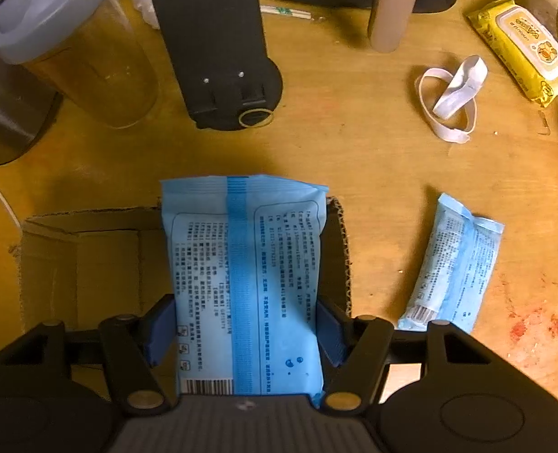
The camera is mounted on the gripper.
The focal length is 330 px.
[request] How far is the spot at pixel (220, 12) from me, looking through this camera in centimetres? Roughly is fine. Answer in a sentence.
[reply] That's 18cm.
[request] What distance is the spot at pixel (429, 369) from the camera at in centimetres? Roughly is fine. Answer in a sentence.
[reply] I'd say 7cm.
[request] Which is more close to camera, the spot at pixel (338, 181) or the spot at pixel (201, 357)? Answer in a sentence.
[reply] It's the spot at pixel (201, 357).
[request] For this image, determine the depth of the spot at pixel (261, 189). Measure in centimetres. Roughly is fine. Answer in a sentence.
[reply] It's 14cm away.
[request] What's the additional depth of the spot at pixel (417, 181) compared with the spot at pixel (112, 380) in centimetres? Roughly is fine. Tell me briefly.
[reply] About 22cm further away.
